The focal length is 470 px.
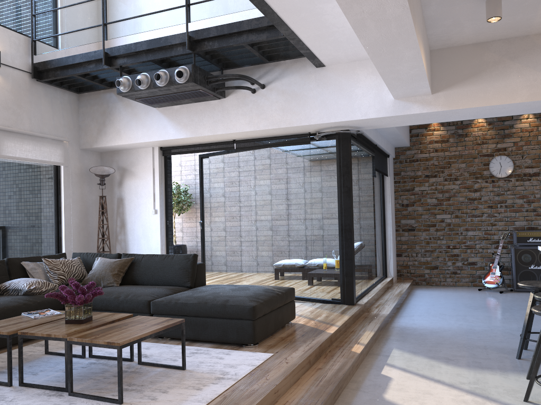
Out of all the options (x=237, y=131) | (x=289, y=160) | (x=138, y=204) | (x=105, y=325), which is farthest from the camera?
(x=138, y=204)

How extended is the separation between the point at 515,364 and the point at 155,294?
3.13 m

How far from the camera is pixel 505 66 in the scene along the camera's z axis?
4.40 m

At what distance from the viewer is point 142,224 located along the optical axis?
643 cm

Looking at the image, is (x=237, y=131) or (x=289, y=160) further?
(x=289, y=160)

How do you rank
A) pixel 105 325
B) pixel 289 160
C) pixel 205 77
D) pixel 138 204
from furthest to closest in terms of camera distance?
pixel 138 204, pixel 289 160, pixel 205 77, pixel 105 325

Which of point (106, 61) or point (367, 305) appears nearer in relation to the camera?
point (106, 61)

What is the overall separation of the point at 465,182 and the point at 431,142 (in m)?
0.89

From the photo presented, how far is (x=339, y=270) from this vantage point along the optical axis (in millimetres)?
5573

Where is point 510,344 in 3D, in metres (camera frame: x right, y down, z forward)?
(2.24, 1.26, 4.36)

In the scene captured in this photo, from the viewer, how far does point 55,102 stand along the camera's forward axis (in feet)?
19.7

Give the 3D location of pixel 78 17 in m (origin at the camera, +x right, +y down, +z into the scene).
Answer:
(-2.22, -2.23, 5.40)

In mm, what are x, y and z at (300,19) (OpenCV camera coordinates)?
(245, -1564, 3851)

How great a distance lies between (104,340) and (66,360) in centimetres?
36

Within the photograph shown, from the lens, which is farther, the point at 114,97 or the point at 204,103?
the point at 114,97

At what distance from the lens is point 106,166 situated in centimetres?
646

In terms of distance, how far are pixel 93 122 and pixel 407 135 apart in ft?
16.0

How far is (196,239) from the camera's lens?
980 centimetres

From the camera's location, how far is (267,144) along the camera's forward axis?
19.1 feet

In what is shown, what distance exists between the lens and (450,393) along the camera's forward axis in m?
3.22

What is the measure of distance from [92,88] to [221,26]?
2.41 m

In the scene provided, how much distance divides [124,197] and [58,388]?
13.0 ft

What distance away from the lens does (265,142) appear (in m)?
5.82
